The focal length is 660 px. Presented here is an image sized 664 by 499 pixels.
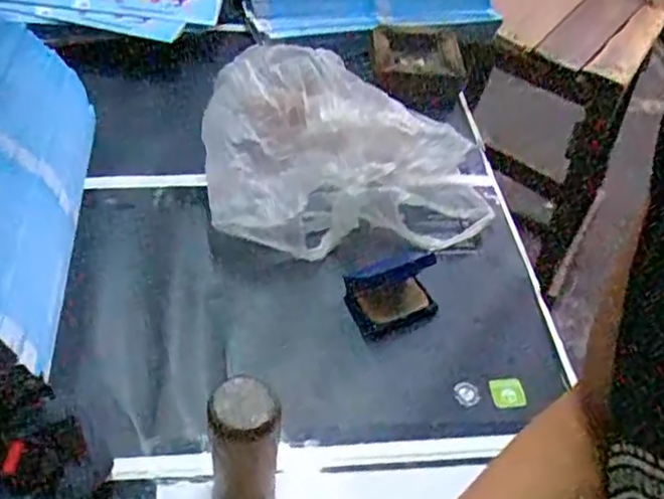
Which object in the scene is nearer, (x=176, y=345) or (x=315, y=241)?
(x=176, y=345)

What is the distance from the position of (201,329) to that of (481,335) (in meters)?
0.23

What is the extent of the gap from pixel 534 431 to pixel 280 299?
0.23 meters

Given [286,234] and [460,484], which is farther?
[286,234]

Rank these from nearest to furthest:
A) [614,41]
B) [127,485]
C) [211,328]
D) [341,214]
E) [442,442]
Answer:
[127,485], [442,442], [211,328], [341,214], [614,41]

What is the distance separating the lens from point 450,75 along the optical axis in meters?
0.76

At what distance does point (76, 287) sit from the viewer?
55.0cm

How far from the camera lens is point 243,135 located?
0.59m

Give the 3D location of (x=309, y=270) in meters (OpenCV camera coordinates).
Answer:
(-0.020, 0.018, 0.574)

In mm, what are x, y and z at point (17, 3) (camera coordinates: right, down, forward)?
(-348, -272, 732)

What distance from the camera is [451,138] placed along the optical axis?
615 mm

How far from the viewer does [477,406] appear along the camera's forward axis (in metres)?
0.50

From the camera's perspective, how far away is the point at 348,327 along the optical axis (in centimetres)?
53.9

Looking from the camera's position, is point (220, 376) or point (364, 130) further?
point (364, 130)

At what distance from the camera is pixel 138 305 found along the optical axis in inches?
21.19

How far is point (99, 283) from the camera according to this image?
0.55 m

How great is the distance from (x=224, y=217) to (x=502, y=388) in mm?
265

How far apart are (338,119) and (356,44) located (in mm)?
212

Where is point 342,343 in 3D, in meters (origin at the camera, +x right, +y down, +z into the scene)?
(0.008, 0.076, 0.531)

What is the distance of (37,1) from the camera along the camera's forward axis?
2.413ft

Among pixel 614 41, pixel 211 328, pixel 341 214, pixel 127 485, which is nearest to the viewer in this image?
pixel 127 485

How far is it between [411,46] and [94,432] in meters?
0.58

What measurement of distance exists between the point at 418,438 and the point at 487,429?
0.05 metres
